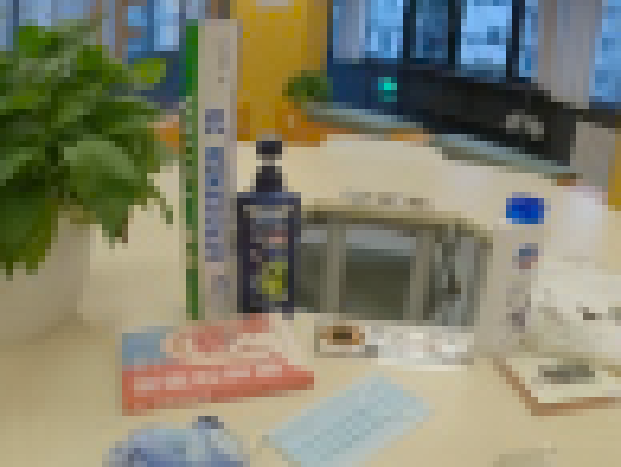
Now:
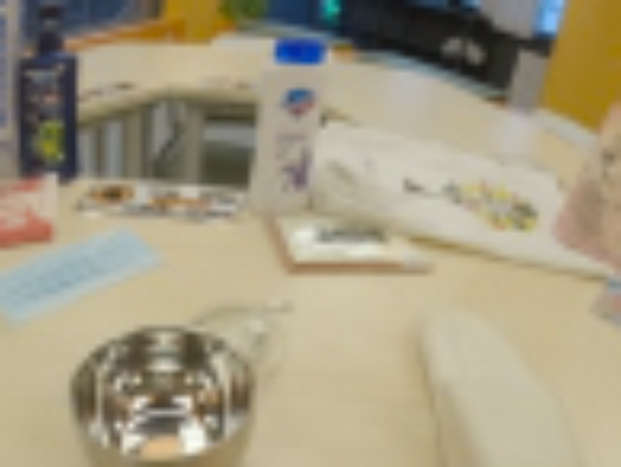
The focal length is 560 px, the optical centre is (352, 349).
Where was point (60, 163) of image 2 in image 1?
[283, 301]
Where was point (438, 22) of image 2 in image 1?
[497, 98]
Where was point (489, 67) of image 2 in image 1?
[549, 140]
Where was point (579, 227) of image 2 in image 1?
out of view
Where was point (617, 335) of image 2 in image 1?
out of view
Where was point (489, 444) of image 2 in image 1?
out of view
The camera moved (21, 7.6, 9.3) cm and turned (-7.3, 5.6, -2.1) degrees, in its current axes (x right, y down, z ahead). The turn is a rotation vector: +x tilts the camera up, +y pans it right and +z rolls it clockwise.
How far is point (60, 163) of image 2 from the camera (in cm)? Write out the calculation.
In image 1: (283, 301)
Lens distortion: too large to triangulate
Depth by eye ≈ 60.8 cm
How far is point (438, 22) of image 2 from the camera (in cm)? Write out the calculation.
In image 1: (497, 98)
Lens distortion: too large to triangulate
Depth by eye ≈ 460.9 cm
